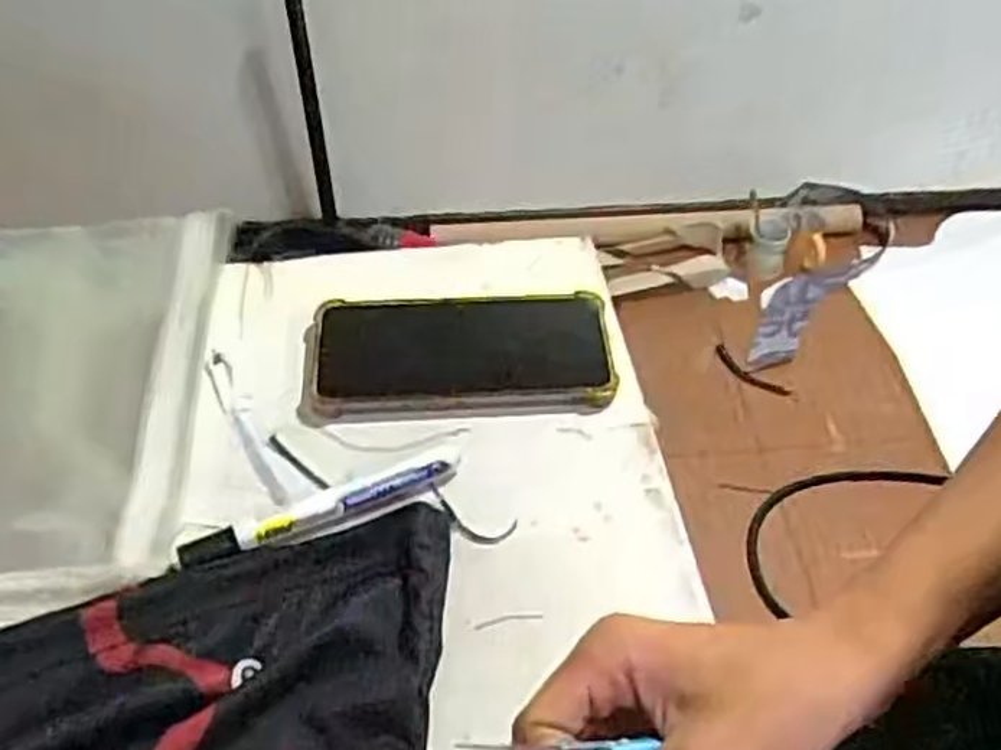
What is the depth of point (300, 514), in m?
0.465
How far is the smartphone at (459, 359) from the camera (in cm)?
54.5
